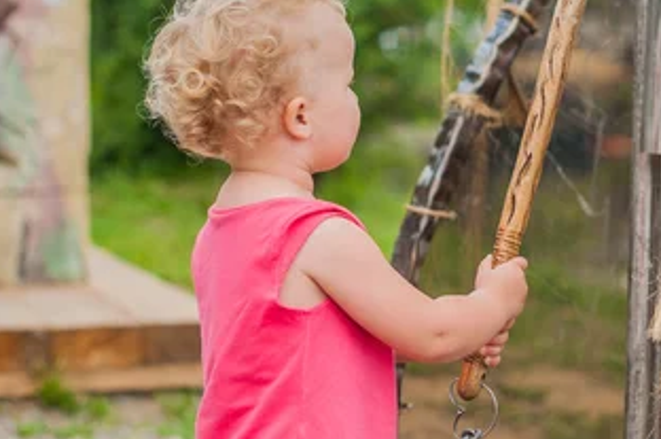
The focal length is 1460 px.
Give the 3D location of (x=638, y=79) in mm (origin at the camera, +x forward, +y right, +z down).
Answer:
(2769, 592, -268)

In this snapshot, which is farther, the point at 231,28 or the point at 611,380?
the point at 611,380

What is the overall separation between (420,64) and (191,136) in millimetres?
8302

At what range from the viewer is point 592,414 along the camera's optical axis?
4.04 m

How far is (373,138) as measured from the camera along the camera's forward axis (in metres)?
11.1

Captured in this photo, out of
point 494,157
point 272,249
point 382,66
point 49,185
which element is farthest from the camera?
point 382,66

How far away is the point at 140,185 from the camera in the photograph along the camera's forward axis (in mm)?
11042

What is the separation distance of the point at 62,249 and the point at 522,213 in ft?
12.8

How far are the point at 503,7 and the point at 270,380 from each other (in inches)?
47.7

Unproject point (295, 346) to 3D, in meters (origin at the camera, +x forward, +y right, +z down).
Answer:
(2.08, -0.05, 0.18)

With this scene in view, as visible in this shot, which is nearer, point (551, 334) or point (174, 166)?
point (551, 334)

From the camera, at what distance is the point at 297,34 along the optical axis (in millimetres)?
2089

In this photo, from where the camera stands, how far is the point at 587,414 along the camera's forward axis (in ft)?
13.3

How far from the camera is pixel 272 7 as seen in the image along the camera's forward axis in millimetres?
2087

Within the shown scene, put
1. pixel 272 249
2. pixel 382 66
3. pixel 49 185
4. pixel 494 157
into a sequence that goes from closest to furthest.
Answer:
1. pixel 272 249
2. pixel 494 157
3. pixel 49 185
4. pixel 382 66

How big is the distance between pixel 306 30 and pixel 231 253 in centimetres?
34

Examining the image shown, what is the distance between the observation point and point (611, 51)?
4097 millimetres

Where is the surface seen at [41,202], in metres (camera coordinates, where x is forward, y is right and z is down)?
(5.84, -1.15, -0.07)

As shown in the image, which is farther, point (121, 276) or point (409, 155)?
point (409, 155)

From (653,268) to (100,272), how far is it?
3.96 m

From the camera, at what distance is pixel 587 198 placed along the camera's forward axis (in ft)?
12.5

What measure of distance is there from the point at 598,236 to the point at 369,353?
1796 mm

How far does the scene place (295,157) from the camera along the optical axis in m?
2.14
